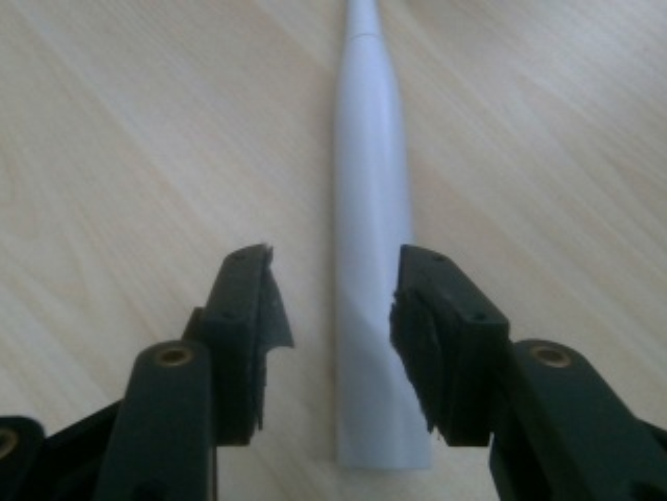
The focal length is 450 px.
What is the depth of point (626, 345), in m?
0.16
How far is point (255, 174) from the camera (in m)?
0.17
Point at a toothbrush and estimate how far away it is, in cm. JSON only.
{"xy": [382, 431], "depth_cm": 13.3}
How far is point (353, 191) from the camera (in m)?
0.16
